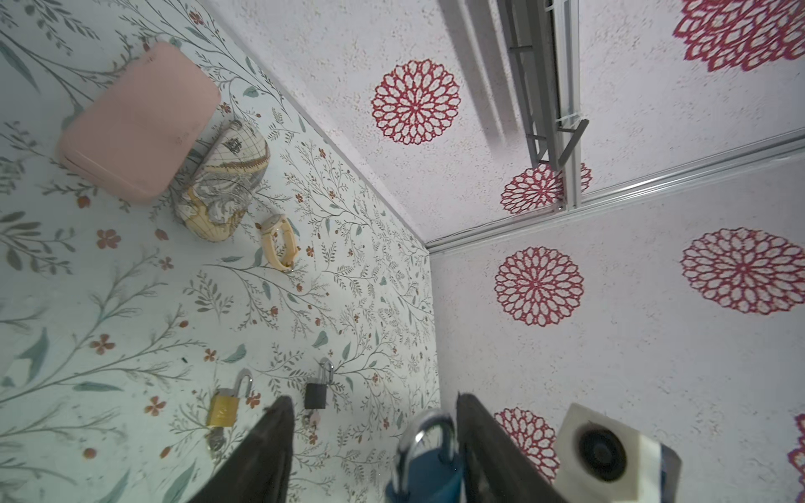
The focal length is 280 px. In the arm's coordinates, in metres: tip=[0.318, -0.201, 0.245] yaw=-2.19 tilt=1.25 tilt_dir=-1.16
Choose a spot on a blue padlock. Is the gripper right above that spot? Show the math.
Blue padlock: pixel (429, 475)
Going straight down, the gripper lands at: (99, 411)
Gap right in the picture ≈ 0.000 m
Gap up in the picture ≈ -0.015 m
Picture right, in the arm's axes = (cos(yaw), sin(yaw)) = (cos(-2.19), sin(-2.19)) = (-0.580, -0.814)
Picture up, in the arm's axes = (-sin(yaw), cos(yaw)) = (0.814, -0.580)
Move = gap right × picture right + gap up × picture up = 0.000 × (-0.580, -0.814) + (-0.015) × (0.814, -0.580) = (-0.012, 0.009) m
New position = tip + move = (0.318, -0.201) + (-0.012, 0.009) = (0.306, -0.192) m
Distance to move = √((-0.012)² + 0.009²) = 0.015 m
Lined up (within 0.02 m)? 0.015 < 0.02, so yes
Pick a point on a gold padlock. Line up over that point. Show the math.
Gold padlock: pixel (222, 416)
Going straight down, the gripper lands at: (99, 411)
Gap right in the picture ≈ 0.092 m
Gap up in the picture ≈ -0.005 m
Picture right, in the arm's axes = (cos(yaw), sin(yaw)) = (cos(-2.19), sin(-2.19)) = (-0.580, -0.814)
Picture up, in the arm's axes = (-sin(yaw), cos(yaw)) = (0.814, -0.580)
Move = gap right × picture right + gap up × picture up = 0.092 × (-0.580, -0.814) + (-0.005) × (0.814, -0.580) = (-0.057, -0.072) m
New position = tip + move = (0.318, -0.201) + (-0.057, -0.072) = (0.261, -0.273) m
Distance to move = √((-0.057)² + (-0.072)²) = 0.092 m
Lined up already (within 0.02 m)? 0.092 ≥ 0.02, so no
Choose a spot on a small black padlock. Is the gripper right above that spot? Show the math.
Small black padlock: pixel (317, 388)
Going straight down, the gripper lands at: (99, 411)
Gap right in the picture ≈ 0.212 m
Gap up in the picture ≈ 0.022 m
Picture right, in the arm's axes = (cos(yaw), sin(yaw)) = (cos(-2.19), sin(-2.19)) = (-0.580, -0.814)
Picture up, in the arm's axes = (-sin(yaw), cos(yaw)) = (0.814, -0.580)
Move = gap right × picture right + gap up × picture up = 0.212 × (-0.580, -0.814) + 0.022 × (0.814, -0.580) = (-0.105, -0.185) m
New position = tip + move = (0.318, -0.201) + (-0.105, -0.185) = (0.213, -0.386) m
Distance to move = √((-0.105)² + (-0.185)²) = 0.213 m
Lined up (within 0.02 m)? 0.213 ≥ 0.02, so no
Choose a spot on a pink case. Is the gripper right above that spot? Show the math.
Pink case: pixel (127, 143)
Going straight down, the gripper lands at: (99, 411)
Gap right in the picture ≈ -0.057 m (as if seen from straight overhead; perspective puts the point's pixel right of the landing spot)
Gap up in the picture ≈ 0.187 m
Picture right, in the arm's axes = (cos(yaw), sin(yaw)) = (cos(-2.19), sin(-2.19)) = (-0.580, -0.814)
Picture up, in the arm's axes = (-sin(yaw), cos(yaw)) = (0.814, -0.580)
Move = gap right × picture right + gap up × picture up = -0.057 × (-0.580, -0.814) + 0.187 × (0.814, -0.580) = (0.185, -0.062) m
New position = tip + move = (0.318, -0.201) + (0.185, -0.062) = (0.503, -0.263) m
Distance to move = √(0.185² + (-0.062)²) = 0.195 m
Lined up (within 0.02 m)? 0.195 ≥ 0.02, so no
